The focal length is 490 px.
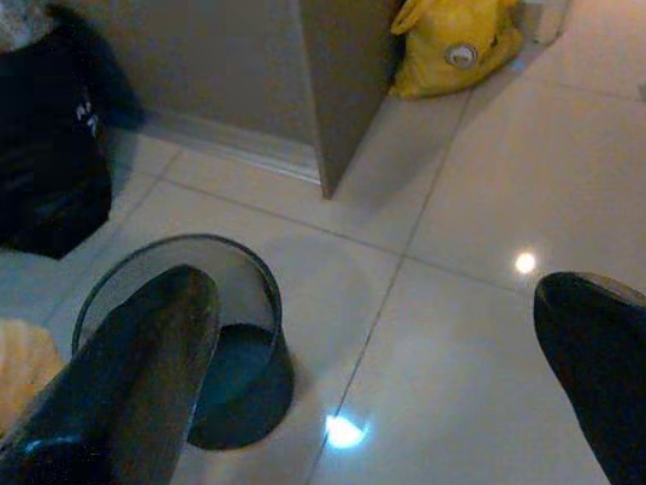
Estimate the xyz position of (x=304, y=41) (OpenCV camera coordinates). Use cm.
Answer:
(-2.6, -29.2, 71.5)

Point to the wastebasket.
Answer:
[248, 384]

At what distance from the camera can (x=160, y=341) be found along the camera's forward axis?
0.241ft

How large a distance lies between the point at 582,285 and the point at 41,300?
1042mm

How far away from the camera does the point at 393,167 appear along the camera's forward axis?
3.315 ft

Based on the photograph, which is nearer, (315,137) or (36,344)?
(36,344)

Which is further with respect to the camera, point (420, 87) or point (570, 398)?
point (420, 87)

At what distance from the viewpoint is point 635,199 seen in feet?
2.918

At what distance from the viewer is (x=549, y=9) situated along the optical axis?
112.5cm

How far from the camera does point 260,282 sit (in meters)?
0.673

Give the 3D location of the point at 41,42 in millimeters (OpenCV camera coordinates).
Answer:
(-476, -339, 851)

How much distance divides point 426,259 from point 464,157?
0.861ft

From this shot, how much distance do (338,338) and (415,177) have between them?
1.223 feet

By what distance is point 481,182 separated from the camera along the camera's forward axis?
0.961m

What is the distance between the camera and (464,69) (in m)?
1.007

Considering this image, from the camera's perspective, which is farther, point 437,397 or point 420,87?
point 420,87

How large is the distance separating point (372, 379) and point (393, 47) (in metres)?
0.682

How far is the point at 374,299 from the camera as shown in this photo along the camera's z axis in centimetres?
85.3
